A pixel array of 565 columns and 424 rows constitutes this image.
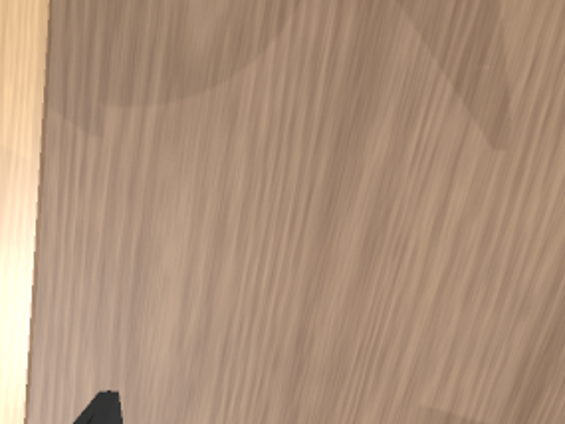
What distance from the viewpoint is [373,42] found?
0.521 feet

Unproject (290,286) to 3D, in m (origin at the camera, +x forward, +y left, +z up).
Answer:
(0.181, -0.002, -0.019)

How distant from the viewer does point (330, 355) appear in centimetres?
18.6

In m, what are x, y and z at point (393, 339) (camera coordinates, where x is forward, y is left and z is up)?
(0.183, -0.029, -0.033)

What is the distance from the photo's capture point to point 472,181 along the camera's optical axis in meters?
0.17

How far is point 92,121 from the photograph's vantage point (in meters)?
0.17

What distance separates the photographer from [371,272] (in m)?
0.18

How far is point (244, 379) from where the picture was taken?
0.629 feet

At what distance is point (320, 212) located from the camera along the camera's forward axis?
173 millimetres

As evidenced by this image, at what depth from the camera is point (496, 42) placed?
0.16 meters

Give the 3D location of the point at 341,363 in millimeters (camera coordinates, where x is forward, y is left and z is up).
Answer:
(187, -16, -40)

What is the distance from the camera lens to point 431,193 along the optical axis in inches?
6.64
